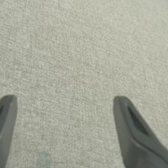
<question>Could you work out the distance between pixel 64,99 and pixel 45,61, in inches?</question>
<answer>1.2in</answer>
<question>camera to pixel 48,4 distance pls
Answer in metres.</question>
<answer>0.201m</answer>
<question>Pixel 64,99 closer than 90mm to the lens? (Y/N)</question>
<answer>N</answer>
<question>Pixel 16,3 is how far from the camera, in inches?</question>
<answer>7.1in</answer>
